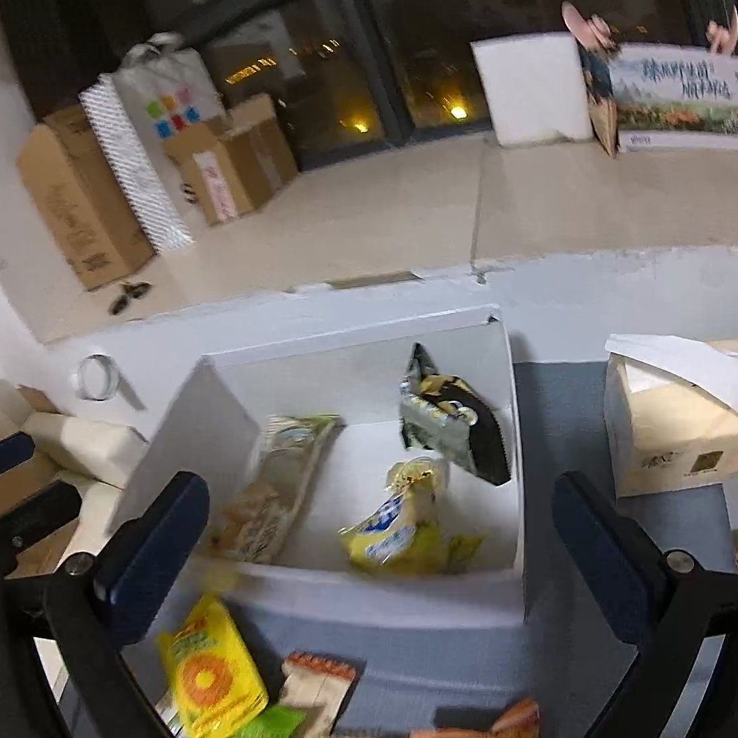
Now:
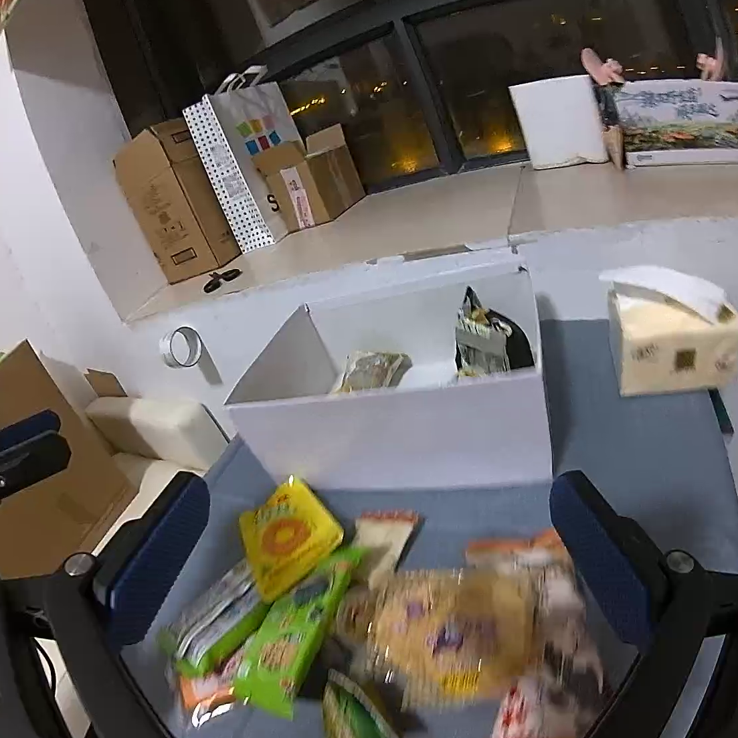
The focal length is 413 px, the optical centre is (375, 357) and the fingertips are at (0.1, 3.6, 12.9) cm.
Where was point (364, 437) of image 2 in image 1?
[286, 575]
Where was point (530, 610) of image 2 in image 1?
out of view
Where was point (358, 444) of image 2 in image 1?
[280, 578]
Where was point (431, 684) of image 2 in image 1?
out of view
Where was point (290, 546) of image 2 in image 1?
[212, 695]
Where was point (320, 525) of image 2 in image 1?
[243, 673]
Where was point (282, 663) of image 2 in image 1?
out of view
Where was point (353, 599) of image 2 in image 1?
out of view
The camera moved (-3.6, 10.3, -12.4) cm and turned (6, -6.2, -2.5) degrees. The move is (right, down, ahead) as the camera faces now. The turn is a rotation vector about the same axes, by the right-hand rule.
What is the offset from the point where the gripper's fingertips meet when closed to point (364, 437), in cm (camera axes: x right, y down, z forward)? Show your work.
Same point in image 1: (286, 575)
Lens distortion: too large to triangulate
Depth by eye ~ 33.6 cm
Right of the camera = (x - centre x) * depth / focal length = (364 - 375) * 33.6 / 413 = -0.9 cm
Down from the camera = (y - centre y) * depth / focal length = (437 - 357) * 33.6 / 413 = 6.5 cm
From the fingertips = (right, down, depth) - fingertips = (-0.9, 6.5, 33.6) - (0.1, 3.6, 12.9) = (-1.0, 2.9, 20.7) cm
Between the fingers? no
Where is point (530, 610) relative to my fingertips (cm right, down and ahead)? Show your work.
Same point in image 1: out of view, so can't triangulate
Depth by eye ~ 18.6 cm
Right of the camera ~ 8.6 cm
Down from the camera ~ 14.1 cm
From the fingertips = (right, down, depth) - fingertips = (8.6, 14.1, 18.6) - (0.1, 3.6, 12.9) = (8.5, 10.5, 5.7) cm
Between the fingers? no
